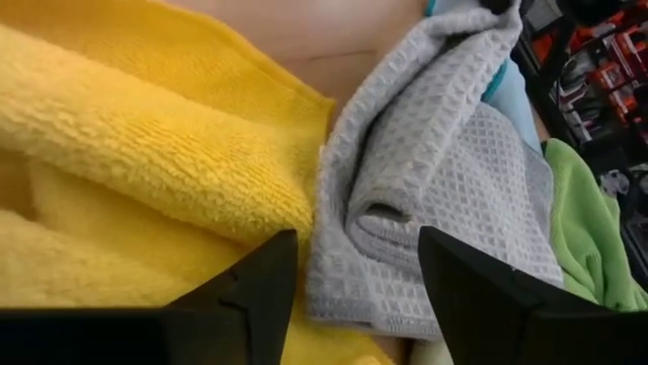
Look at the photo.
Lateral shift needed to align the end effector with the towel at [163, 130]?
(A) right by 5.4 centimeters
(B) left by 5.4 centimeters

B

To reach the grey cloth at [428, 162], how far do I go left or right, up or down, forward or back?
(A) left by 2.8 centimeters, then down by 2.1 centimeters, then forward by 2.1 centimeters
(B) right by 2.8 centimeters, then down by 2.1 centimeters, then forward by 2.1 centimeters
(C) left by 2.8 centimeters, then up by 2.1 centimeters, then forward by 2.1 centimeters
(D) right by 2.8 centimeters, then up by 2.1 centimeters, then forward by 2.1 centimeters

D

